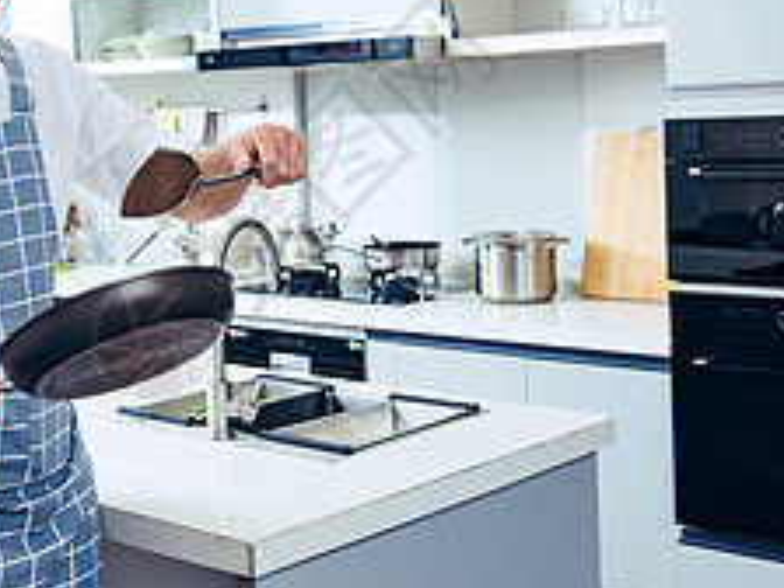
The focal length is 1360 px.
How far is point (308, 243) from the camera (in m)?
4.645
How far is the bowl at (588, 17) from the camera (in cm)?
405.5
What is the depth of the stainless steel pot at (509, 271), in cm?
393.6
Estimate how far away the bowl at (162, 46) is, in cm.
492.6
